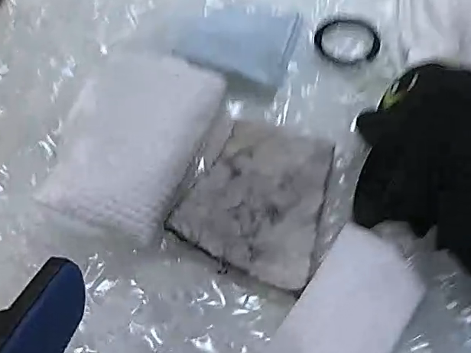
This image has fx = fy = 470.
Let me know the depth of the grey towel at pixel x=251, y=212.
1. 22 cm 2. 41 cm
=> 1.
check: width of the grey towel at pixel x=251, y=212 < 9 cm?
1. Yes 2. No
=> 1.
Estimate the distance between the camera and the white towel at pixel x=136, y=126.
1. 26 cm 2. 12 cm 3. 3 cm 4. 6 cm
=> 1.
